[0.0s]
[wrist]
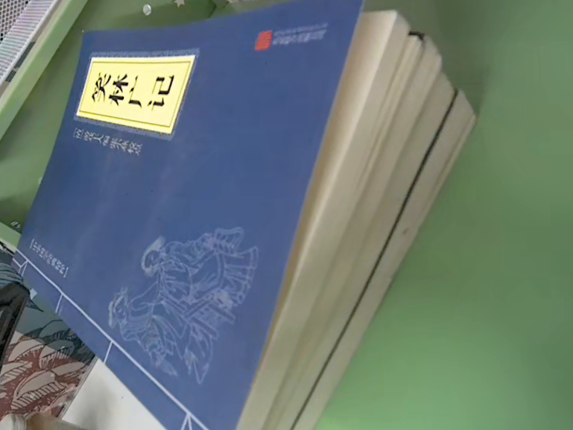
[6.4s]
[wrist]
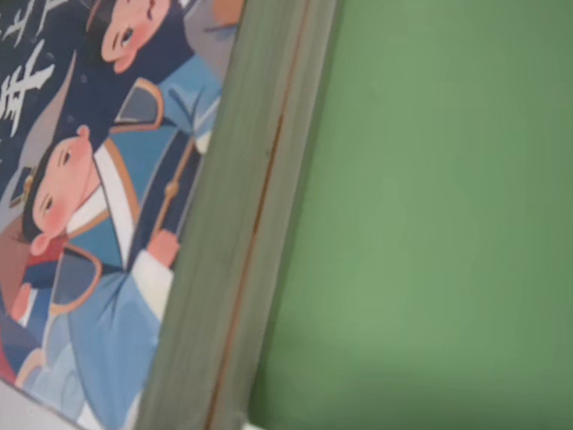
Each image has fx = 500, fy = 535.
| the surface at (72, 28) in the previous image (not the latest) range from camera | 26.2 cm. |
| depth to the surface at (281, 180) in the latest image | 9.5 cm. |
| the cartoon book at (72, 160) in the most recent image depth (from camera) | 10.5 cm. |
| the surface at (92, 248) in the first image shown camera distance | 20.5 cm. |
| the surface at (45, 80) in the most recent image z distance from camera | 12.9 cm. |
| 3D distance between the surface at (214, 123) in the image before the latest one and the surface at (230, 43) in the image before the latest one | 2.7 cm. |
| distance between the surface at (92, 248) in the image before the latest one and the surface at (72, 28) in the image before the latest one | 13.1 cm. |
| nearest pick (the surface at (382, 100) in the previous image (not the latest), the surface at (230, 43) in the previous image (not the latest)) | The surface at (382, 100) in the previous image (not the latest). |
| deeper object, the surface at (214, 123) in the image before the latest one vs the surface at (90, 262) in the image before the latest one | The surface at (90, 262) in the image before the latest one. |
